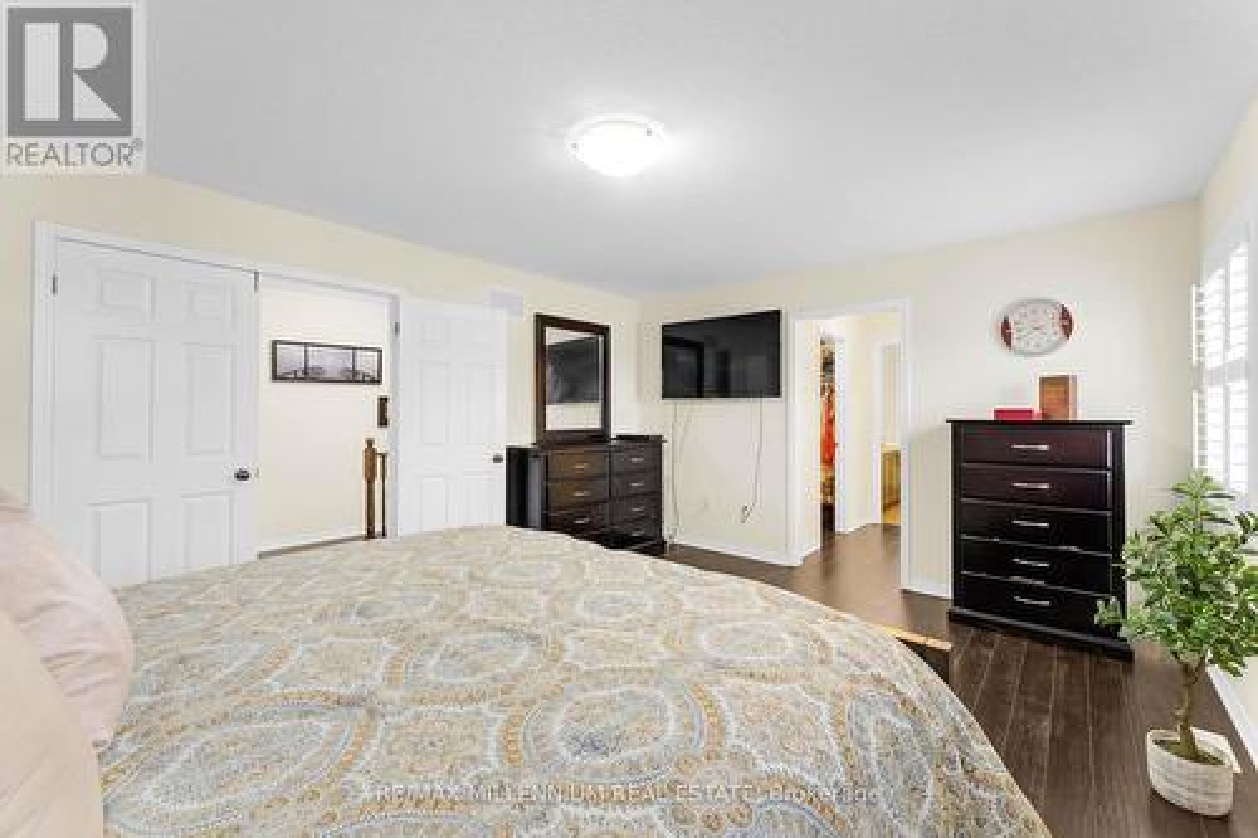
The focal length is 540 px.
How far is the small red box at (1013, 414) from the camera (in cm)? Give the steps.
Edges: (992, 413), (1039, 413)
Physical size ~ 27.0 cm
Size in pixels = 1039 - 992 = 47 px
Depth = focal length * physical size / size in pixels = 540 * 27.0 / 47 = 310.2 cm
